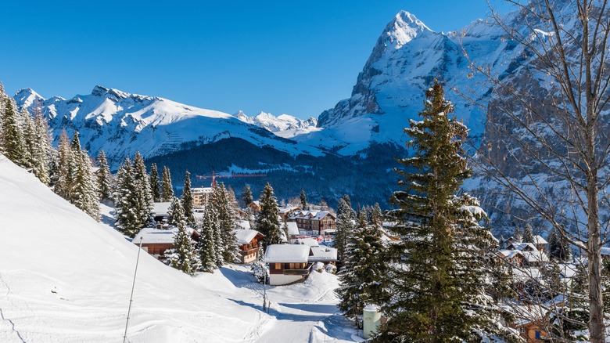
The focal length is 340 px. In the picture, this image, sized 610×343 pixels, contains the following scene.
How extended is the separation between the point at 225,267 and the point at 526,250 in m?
47.6

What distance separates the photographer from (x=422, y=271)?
39.3 ft

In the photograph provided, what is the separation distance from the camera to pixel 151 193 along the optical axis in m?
62.2

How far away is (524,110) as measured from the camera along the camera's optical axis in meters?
4.31

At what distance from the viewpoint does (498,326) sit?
7984mm

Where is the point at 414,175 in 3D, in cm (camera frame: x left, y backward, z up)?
(-398, -1239, -13)

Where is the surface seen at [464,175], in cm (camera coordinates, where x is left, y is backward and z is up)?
(-552, -1177, -15)

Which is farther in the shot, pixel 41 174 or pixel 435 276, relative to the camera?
pixel 41 174

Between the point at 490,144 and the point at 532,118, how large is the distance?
23.3 inches

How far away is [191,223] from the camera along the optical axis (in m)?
56.2

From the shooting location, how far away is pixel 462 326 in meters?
11.0

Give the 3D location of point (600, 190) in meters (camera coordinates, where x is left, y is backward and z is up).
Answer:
(-3.54, -4.07, -0.23)

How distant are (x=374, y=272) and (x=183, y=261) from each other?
74.6 ft

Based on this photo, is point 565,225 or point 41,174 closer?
point 565,225

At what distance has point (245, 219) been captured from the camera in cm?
7894

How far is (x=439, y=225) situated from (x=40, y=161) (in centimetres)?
5323

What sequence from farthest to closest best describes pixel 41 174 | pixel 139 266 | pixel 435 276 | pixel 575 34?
pixel 41 174
pixel 139 266
pixel 435 276
pixel 575 34

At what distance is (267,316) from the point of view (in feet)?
91.4

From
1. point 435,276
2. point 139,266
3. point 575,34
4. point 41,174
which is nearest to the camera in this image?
point 575,34

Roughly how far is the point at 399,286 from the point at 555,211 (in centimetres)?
906

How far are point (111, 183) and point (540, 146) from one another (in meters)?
79.4

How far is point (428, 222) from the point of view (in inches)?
480

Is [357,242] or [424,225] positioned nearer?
[424,225]
